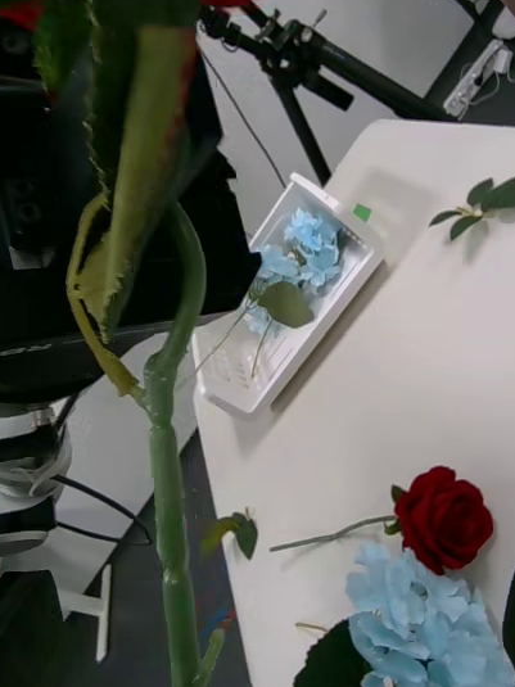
1.2 metres — is the point at 281,288 closer than that to the camera? Answer in JSON.
Answer:
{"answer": true}
How far away from the viewer does the point at 471,32 sit in meters? Answer in JSON.
Answer:
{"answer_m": 2.35}
What's the depth of the point at 452,683 in this frame in meters? Answer in JSON.
Answer:
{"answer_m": 0.34}
What depth does the camera see the point at 495,416 at in meters? Answer in JSON.
Answer:
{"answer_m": 0.48}
Identify whichever of the point at 478,117 and the point at 84,432 lies farther from the camera. Answer in JSON.
Answer:
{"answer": "point at 84,432"}
